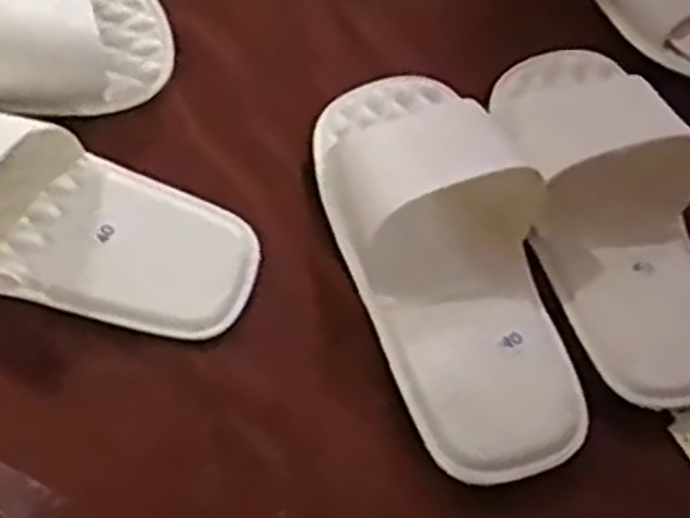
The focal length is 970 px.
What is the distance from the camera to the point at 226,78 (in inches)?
22.07

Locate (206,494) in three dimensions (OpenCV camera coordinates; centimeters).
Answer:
(-6.1, 10.4, 42.7)

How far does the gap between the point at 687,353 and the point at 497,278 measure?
99 mm

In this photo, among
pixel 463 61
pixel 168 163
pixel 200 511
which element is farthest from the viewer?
pixel 463 61

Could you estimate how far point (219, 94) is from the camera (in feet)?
1.817

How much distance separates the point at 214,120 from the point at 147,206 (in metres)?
0.071

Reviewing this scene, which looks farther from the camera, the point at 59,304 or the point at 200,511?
the point at 59,304

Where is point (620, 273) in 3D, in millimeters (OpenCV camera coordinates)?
(141, 8, 499)

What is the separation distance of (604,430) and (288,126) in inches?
9.39

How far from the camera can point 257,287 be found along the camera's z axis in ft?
1.619

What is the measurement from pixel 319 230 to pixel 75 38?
6.88 inches

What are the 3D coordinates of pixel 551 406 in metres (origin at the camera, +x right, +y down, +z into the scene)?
(0.097, 0.070, 0.459)

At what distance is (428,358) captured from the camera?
1.506 feet

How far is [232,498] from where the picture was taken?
0.427 metres

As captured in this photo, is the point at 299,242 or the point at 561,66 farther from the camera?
the point at 561,66

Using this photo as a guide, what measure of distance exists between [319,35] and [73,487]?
1.005 feet

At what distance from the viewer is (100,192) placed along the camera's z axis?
1.650ft

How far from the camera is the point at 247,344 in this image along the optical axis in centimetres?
47.0

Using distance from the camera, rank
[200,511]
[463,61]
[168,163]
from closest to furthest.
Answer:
[200,511], [168,163], [463,61]

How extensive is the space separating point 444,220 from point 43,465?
22.4 cm

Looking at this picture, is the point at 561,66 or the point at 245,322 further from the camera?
the point at 561,66

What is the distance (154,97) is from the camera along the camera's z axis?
1.823 ft

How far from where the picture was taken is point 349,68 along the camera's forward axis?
581 millimetres
